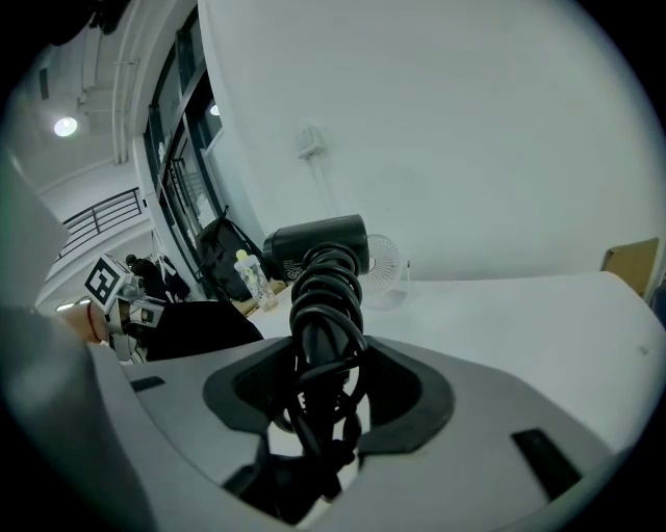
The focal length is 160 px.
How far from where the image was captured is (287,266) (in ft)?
0.528

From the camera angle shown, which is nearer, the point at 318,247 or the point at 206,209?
the point at 318,247

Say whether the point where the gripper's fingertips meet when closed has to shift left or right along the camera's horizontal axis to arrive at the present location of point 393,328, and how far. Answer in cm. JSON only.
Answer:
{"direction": "right", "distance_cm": 14.6}

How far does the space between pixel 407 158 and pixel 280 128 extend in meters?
0.454

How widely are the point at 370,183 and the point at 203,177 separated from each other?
1685 millimetres

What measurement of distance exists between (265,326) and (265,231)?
43.3cm

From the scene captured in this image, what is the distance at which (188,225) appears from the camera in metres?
1.889

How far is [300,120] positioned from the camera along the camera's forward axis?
0.421 m

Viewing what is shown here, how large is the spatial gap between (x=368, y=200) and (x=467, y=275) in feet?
1.306

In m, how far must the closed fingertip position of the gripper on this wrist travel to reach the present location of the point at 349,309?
0.028

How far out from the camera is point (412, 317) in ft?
1.047

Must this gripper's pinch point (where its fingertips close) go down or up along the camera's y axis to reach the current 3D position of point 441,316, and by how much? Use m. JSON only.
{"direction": "down", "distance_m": 0.067}

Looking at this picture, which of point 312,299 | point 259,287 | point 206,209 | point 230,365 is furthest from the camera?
point 206,209

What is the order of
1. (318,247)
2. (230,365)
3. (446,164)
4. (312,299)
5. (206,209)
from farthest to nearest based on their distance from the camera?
(206,209), (446,164), (318,247), (312,299), (230,365)

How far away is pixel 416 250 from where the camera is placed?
45.6 centimetres

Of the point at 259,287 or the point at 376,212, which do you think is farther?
the point at 259,287

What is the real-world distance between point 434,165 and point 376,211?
0.696 ft

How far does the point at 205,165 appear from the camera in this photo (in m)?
1.195

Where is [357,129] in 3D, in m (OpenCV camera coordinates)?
(0.079, -0.383, 0.375)

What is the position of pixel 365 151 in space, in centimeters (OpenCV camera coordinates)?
(10.4, -31.9, 39.7)

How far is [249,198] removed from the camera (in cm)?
65.5

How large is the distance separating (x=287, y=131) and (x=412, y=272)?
660 mm

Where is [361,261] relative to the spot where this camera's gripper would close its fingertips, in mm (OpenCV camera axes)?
(38, -52, 49)

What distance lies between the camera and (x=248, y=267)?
488 millimetres

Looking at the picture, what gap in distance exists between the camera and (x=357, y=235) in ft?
0.502

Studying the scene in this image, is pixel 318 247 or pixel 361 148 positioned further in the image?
pixel 361 148

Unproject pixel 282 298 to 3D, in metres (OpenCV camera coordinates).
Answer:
(-0.196, 0.157, 0.622)
